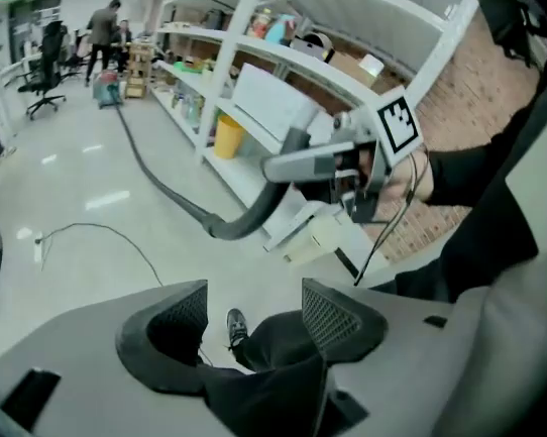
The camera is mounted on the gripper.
(1) Depth of pixel (241, 312) from the viewer (inches)?
Solution: 33.1
(2) How far off is pixel (360, 174) from whoever took this picture (inches)?
Solution: 6.0
(3) From this vantage point, how far off is pixel (239, 160) (inches)?
Solution: 52.9
(4) I'd like to know which is nearer the camera: pixel (328, 69) or pixel (142, 88).
Solution: pixel (328, 69)
(5) Let me know the depth of pixel (203, 119). Use inches.
Solution: 38.5
(6) what depth is pixel (166, 97) at
Use inches.
Solution: 53.7
(7) How far is it from pixel (166, 97) over to pixel (328, 69) (inches)?
Solution: 83.5
